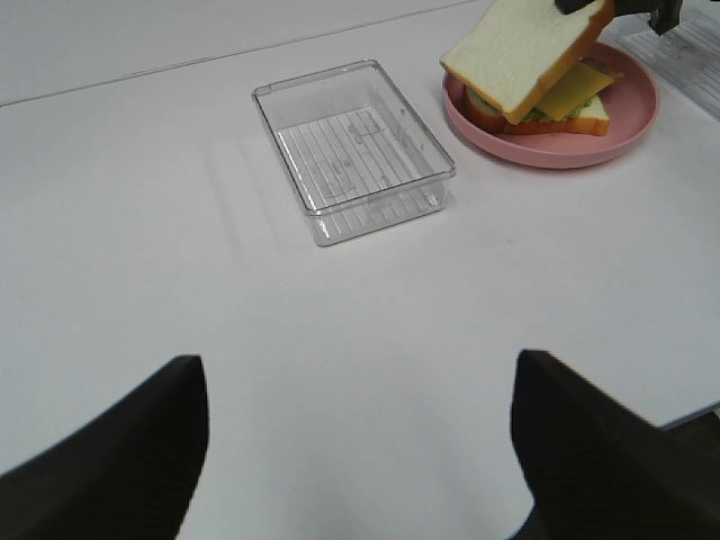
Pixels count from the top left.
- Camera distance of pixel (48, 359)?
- Around 41.3 cm
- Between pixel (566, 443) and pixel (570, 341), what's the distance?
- Around 33.3 cm
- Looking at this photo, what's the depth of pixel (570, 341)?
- Around 40.5 cm
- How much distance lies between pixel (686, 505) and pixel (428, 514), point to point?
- Around 29.7 cm
